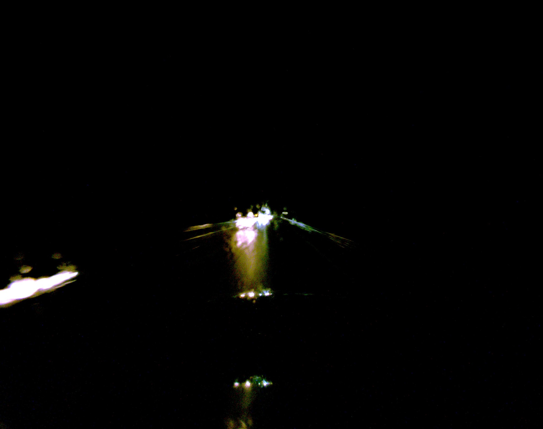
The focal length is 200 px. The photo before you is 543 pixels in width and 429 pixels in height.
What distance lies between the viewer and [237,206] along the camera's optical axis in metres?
36.4

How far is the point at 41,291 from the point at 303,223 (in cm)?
2887

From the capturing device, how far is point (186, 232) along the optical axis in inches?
232

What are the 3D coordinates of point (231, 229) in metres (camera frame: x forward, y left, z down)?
(22.86, 4.89, 1.77)

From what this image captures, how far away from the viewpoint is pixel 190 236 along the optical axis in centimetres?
576

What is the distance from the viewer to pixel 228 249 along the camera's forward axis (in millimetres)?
9261

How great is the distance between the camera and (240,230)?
24.0 meters

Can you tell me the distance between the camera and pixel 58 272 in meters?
2.67

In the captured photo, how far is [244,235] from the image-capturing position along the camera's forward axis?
2403 centimetres

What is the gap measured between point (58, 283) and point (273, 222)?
250ft

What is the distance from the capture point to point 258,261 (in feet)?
22.0

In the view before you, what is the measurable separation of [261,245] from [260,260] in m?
3.16

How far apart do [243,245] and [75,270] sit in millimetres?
7657

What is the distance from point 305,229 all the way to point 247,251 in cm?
1013

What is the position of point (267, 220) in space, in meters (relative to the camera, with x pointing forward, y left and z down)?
(53.21, 2.12, 1.93)

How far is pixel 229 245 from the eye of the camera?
10197 millimetres

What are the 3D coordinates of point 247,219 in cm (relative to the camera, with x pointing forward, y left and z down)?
(2422, 336, 75)
